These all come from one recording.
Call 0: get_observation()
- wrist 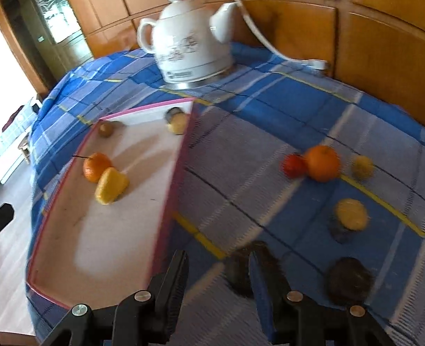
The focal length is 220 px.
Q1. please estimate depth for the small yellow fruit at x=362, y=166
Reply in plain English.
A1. It's 7.7 inches away.

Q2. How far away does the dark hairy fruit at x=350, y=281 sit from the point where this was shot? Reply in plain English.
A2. Depth: 5.1 inches.

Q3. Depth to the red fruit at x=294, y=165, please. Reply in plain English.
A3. 8.4 inches.

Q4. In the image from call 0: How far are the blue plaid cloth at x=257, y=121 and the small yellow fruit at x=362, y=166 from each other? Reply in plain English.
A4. approx 5.9 inches

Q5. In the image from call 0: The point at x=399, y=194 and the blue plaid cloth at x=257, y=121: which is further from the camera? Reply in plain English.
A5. The more distant is the blue plaid cloth at x=257, y=121.

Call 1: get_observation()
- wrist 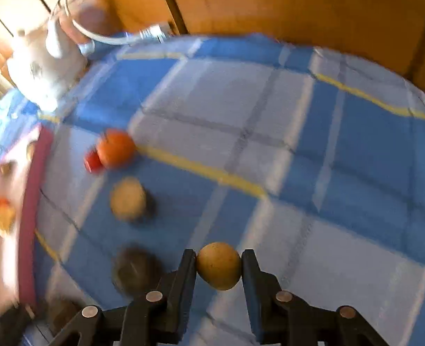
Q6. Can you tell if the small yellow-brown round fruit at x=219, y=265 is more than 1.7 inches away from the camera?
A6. Yes

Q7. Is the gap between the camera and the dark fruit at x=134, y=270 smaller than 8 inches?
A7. Yes

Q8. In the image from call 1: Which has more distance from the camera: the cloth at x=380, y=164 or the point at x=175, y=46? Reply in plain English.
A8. The point at x=175, y=46, by depth.

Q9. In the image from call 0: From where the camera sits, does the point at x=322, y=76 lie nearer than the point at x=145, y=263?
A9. No

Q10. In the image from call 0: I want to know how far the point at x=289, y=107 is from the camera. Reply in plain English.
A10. Approximately 11.7 inches.

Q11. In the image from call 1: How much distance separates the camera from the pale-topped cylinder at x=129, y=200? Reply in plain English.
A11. Around 6.7 inches.

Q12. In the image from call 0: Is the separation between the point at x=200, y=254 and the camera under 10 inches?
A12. Yes

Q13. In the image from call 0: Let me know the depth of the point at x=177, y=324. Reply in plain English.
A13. Its depth is about 5.9 inches.

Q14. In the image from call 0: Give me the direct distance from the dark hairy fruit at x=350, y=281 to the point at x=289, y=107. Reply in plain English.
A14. Roughly 9.8 inches in a straight line.

